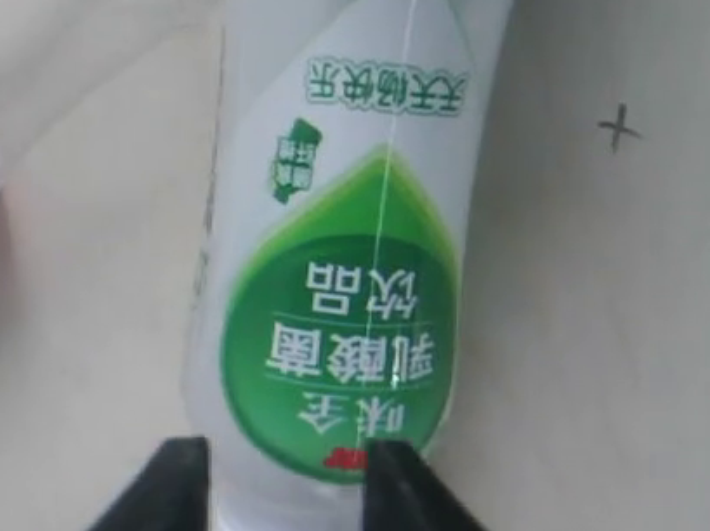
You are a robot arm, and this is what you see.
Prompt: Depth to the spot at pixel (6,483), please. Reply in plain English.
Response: The spot at pixel (6,483) appears at a camera distance of 11.1 inches.

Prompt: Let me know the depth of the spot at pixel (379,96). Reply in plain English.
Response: The distance between the lens and the spot at pixel (379,96) is 6.3 inches.

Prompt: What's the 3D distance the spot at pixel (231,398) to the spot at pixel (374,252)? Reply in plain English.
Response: The straight-line distance between the spot at pixel (231,398) and the spot at pixel (374,252) is 1.7 inches.

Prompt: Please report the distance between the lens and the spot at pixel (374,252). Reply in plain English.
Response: The distance from the camera to the spot at pixel (374,252) is 6.5 inches.

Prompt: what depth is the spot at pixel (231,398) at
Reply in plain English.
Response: The range from the camera to the spot at pixel (231,398) is 6.9 inches.

